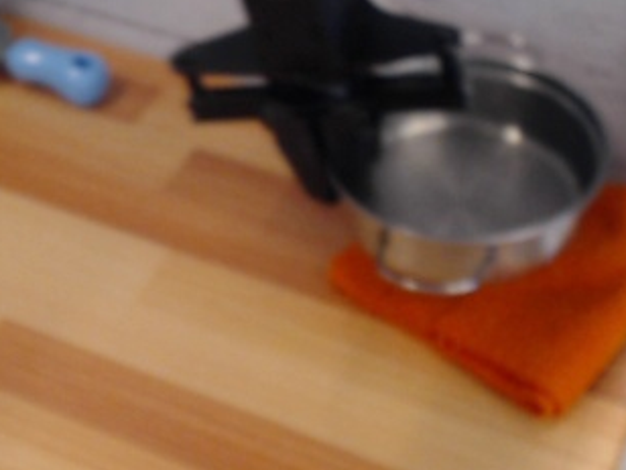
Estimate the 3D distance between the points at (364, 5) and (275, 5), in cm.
4.6
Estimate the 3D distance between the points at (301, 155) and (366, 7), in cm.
5.7
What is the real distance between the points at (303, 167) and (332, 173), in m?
0.021
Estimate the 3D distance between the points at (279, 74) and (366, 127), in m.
0.036
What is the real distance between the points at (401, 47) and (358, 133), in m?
0.035
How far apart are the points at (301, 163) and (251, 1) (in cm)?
7.2
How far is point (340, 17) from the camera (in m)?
0.409
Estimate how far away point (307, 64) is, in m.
0.417
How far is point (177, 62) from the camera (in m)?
0.443
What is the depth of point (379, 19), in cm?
42.4
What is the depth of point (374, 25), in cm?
42.3
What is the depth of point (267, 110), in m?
0.435
